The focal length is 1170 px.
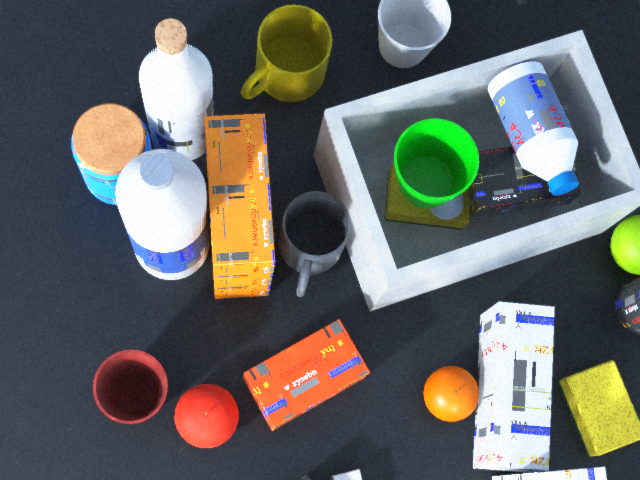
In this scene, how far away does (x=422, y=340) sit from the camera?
4.481ft

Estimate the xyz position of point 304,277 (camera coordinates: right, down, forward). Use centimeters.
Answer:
(-1.7, 4.1, 128.7)

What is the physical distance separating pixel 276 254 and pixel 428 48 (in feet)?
0.976

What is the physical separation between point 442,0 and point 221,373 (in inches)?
19.81

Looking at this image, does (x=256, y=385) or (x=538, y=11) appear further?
(x=538, y=11)

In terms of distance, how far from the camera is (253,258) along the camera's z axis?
3.825ft

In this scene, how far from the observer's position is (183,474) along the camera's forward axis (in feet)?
4.303

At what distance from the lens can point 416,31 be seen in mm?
1445

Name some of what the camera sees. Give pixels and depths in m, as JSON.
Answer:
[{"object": "sponge", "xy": [601, 408], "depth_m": 1.327}, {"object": "mug", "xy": [313, 234], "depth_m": 1.379}]

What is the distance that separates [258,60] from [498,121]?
11.98 inches

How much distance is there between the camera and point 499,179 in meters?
1.295

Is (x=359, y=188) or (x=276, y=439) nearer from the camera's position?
(x=359, y=188)

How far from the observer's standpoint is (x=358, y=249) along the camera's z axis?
4.299ft

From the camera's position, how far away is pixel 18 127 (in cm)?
138.3

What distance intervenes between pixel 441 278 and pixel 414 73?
285 millimetres

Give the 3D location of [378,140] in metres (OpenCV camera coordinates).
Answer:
(0.069, -0.118, 1.387)

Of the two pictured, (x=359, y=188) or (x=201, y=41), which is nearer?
(x=359, y=188)

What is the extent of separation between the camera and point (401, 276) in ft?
3.957
